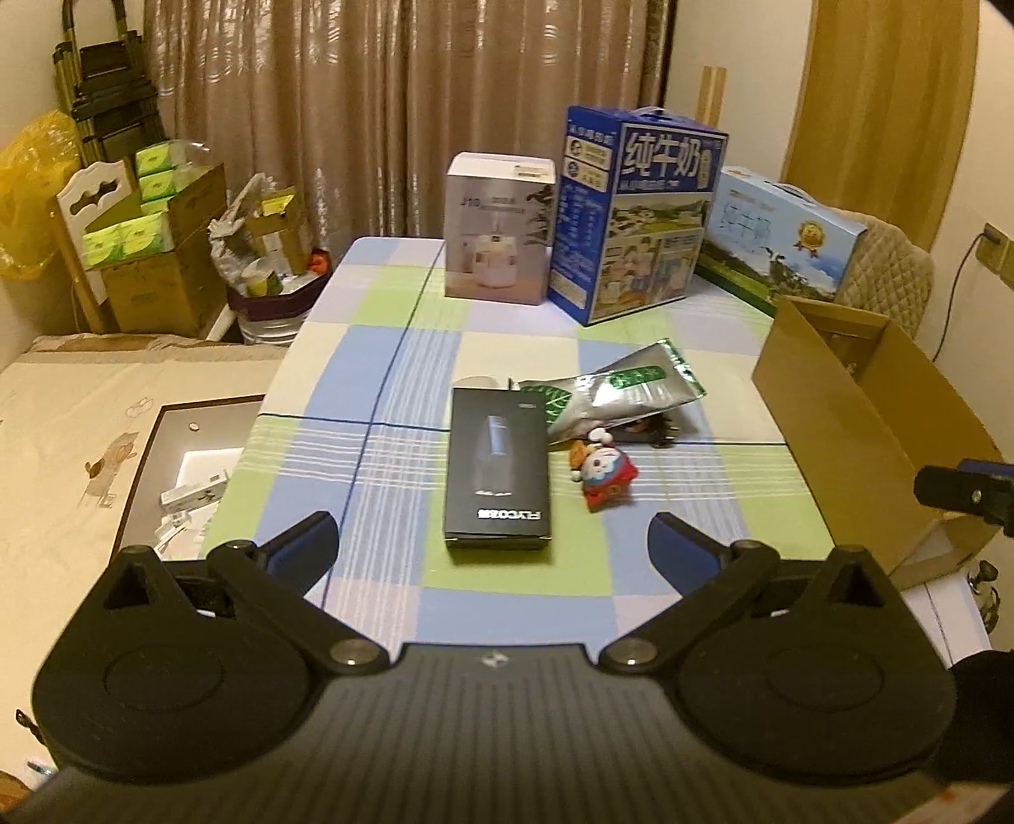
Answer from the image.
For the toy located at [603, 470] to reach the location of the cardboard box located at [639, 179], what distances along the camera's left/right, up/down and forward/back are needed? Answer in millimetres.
79 millimetres right, 319 millimetres up and 111 millimetres forward
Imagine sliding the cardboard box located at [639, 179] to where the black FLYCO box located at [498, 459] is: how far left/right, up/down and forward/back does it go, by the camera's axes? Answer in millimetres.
167 millimetres left, 306 millimetres down and 138 millimetres back
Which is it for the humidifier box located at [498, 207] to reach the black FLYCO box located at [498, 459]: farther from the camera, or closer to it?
closer
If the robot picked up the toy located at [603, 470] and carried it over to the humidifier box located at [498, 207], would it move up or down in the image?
up
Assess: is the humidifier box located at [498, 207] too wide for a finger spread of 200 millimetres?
nope
